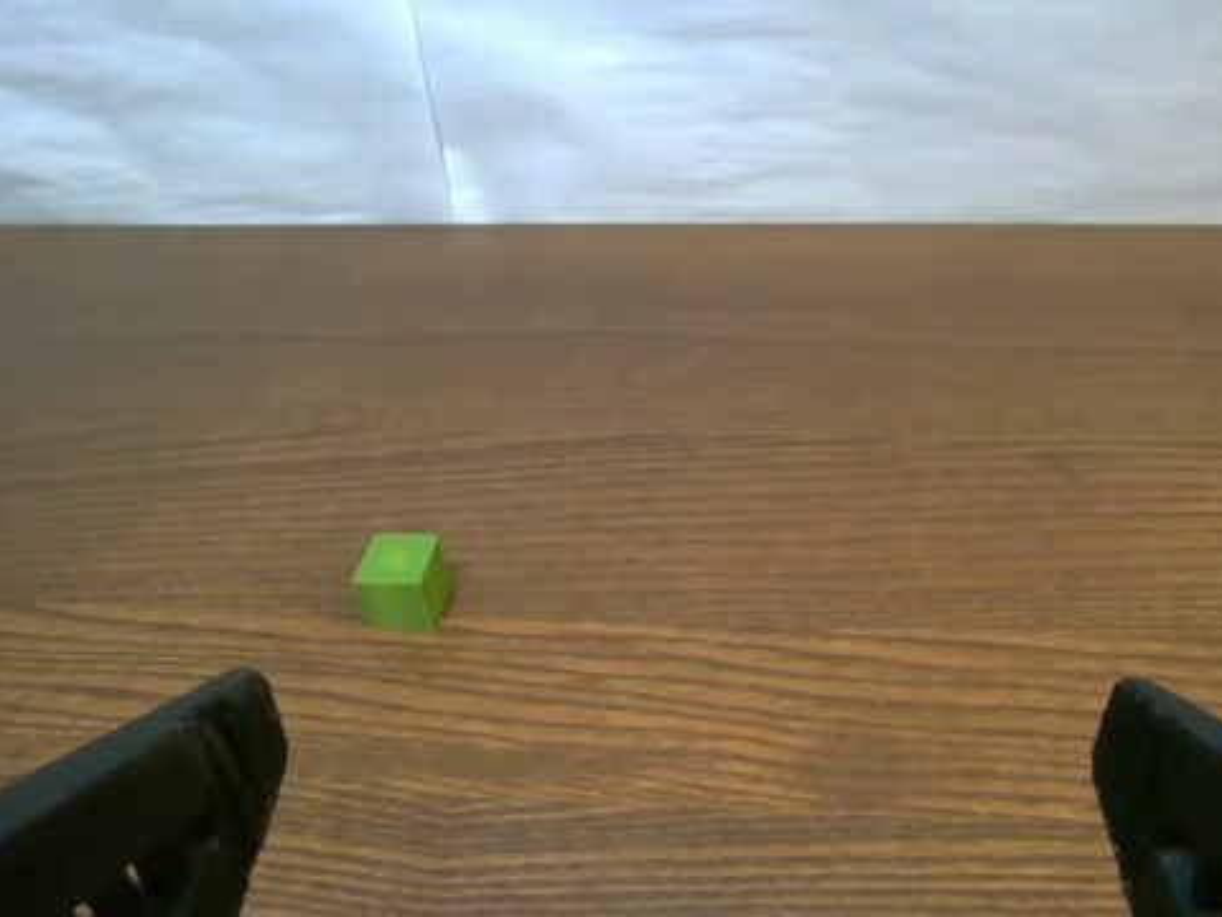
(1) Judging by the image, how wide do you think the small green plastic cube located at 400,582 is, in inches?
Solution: Just about 1.4 inches.
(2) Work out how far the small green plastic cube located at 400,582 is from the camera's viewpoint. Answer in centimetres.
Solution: I'd estimate 31.4 centimetres.
